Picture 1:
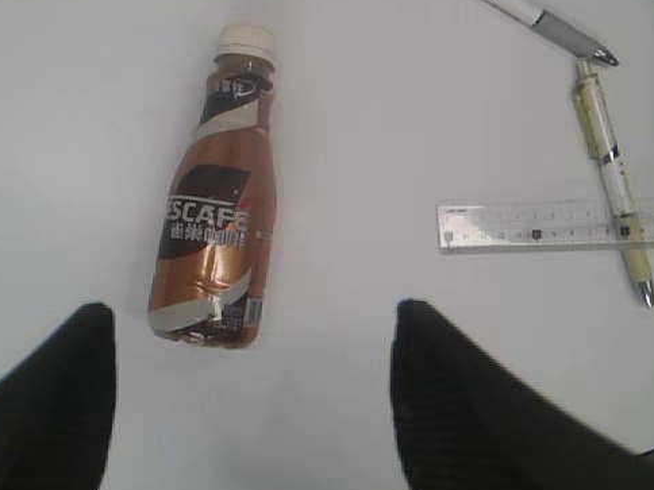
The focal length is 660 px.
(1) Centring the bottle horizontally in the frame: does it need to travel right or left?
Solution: right
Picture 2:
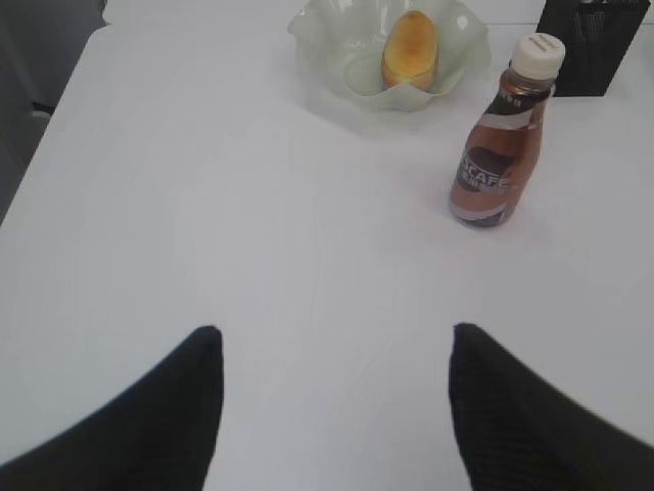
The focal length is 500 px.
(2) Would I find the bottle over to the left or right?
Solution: right
